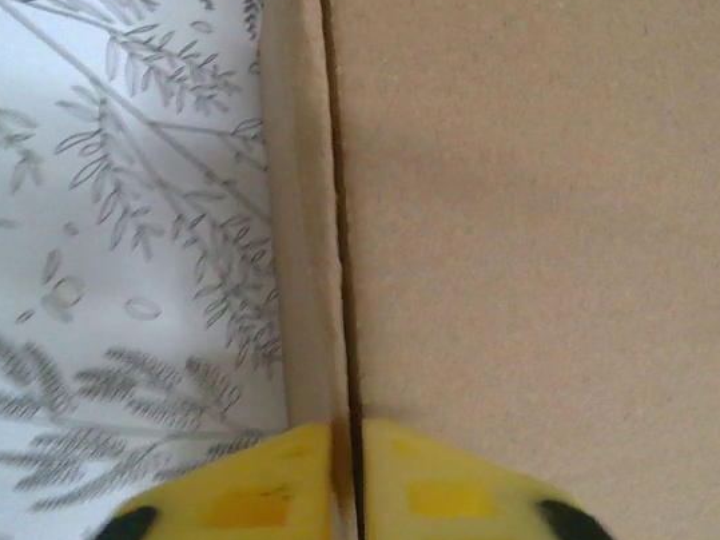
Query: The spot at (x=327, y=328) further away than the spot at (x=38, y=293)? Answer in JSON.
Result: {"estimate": false}
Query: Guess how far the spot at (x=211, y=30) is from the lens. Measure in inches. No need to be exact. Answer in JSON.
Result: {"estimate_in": 5}
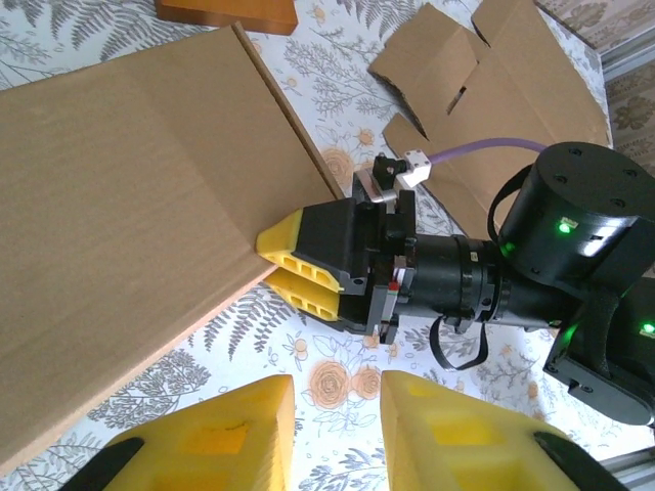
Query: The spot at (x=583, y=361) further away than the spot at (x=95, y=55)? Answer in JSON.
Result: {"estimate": false}
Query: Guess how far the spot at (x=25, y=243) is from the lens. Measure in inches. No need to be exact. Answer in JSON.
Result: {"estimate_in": 8}
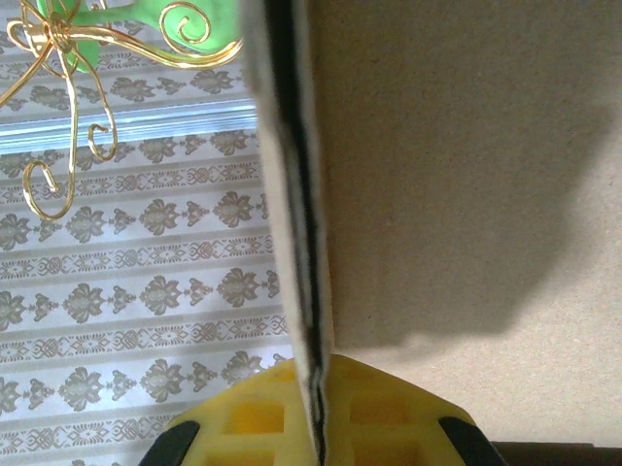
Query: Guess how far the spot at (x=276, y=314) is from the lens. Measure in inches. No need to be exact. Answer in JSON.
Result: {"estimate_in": 26}
